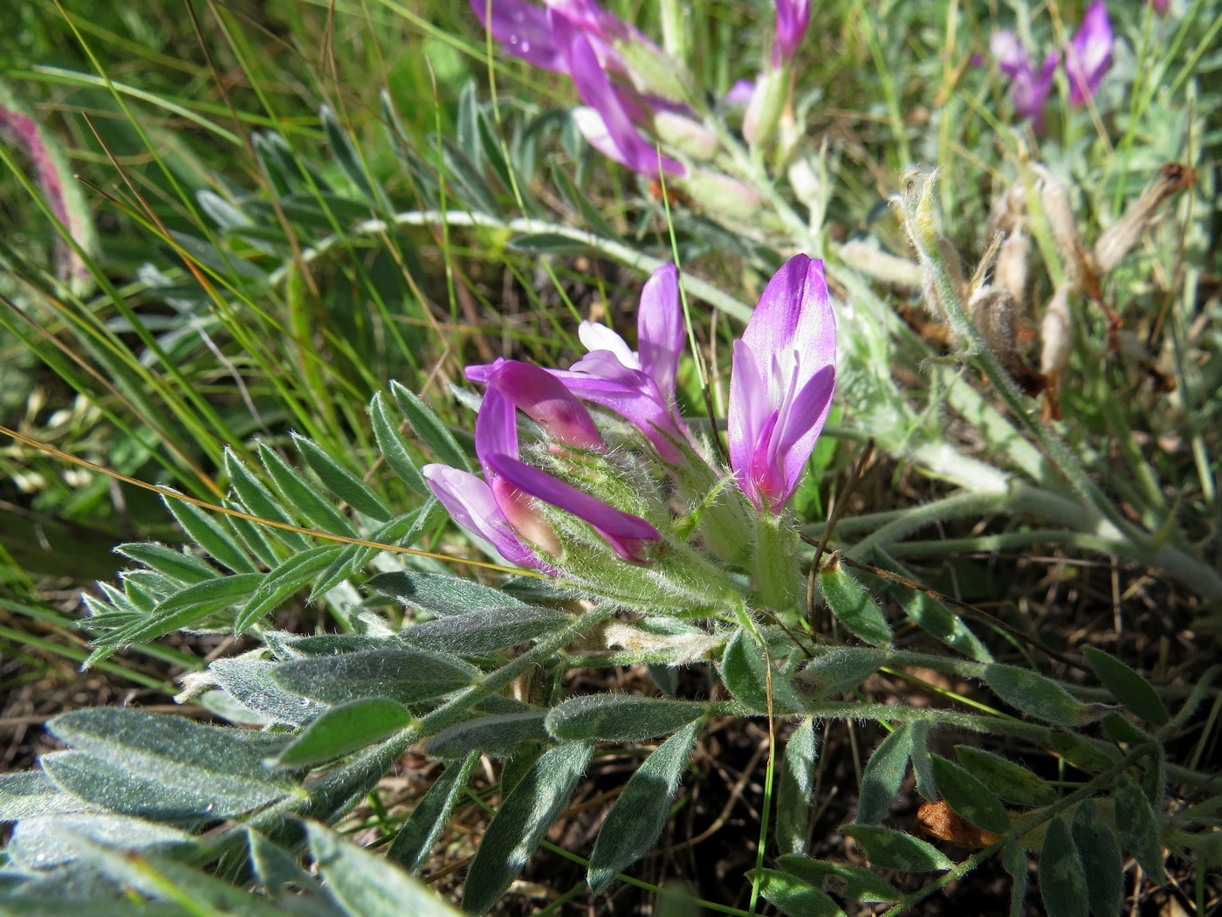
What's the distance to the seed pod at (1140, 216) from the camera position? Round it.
7 in

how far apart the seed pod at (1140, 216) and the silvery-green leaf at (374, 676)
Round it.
5 in

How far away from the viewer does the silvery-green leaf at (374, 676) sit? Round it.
4 in

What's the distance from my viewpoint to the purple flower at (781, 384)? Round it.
5 in

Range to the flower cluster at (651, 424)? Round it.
5 in

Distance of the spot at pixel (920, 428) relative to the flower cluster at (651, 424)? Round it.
2 in

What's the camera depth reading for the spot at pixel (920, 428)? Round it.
6 in

